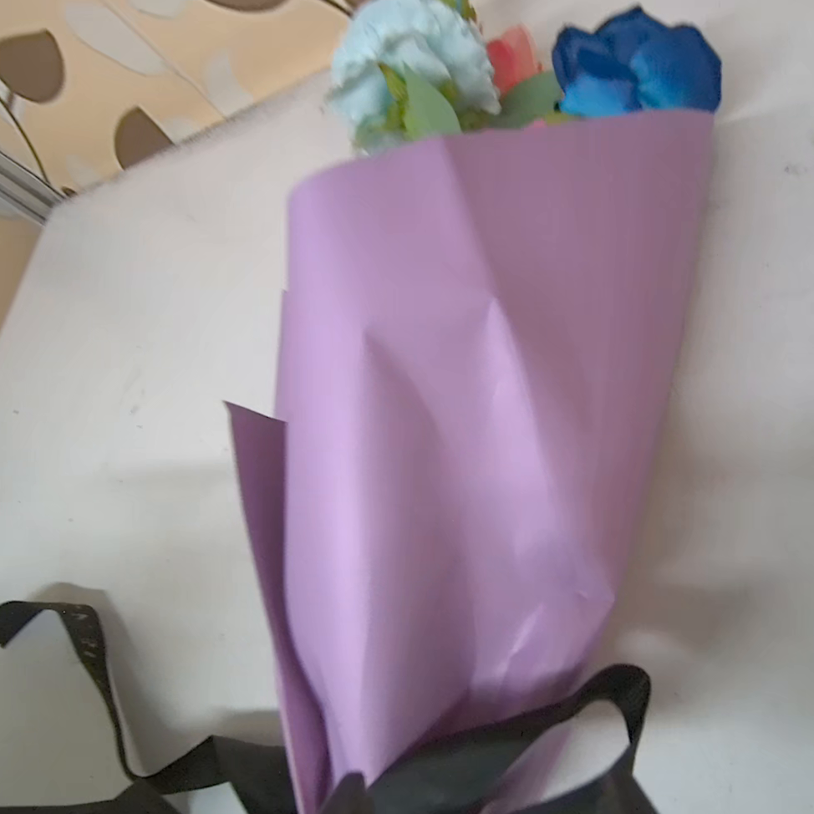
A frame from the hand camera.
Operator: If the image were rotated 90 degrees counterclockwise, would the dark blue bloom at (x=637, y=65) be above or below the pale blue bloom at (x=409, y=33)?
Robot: above
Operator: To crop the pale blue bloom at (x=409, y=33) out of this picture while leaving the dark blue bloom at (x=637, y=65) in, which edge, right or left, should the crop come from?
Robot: left
